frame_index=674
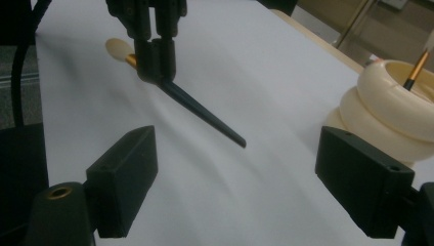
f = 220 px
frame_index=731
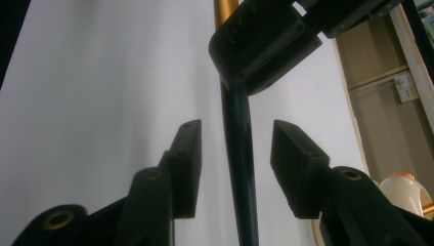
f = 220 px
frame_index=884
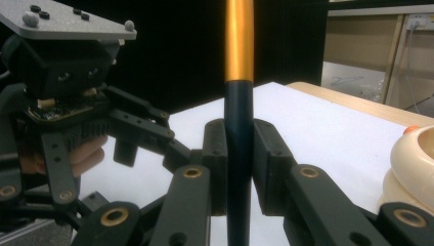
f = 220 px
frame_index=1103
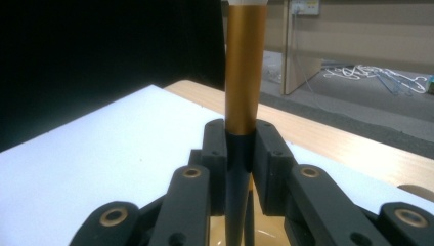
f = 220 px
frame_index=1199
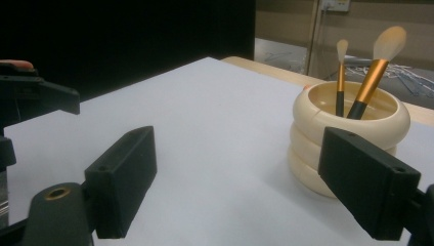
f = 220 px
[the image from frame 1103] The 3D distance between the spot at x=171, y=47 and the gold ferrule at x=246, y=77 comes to 998 millimeters.
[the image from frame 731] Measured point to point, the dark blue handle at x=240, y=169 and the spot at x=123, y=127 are 88 millimeters apart.
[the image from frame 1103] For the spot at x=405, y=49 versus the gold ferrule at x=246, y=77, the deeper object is the spot at x=405, y=49.
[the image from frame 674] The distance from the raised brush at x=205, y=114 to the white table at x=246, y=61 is 204 millimeters.
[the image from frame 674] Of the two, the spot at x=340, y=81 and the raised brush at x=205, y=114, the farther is the spot at x=340, y=81.
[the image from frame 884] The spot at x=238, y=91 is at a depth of 88 millimeters.
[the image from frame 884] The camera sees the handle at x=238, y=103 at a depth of 87 millimeters.
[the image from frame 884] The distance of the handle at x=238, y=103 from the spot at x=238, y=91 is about 5 millimeters.
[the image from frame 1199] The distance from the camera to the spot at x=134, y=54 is 775 millimeters.
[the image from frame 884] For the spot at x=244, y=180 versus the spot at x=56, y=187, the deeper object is the spot at x=56, y=187.
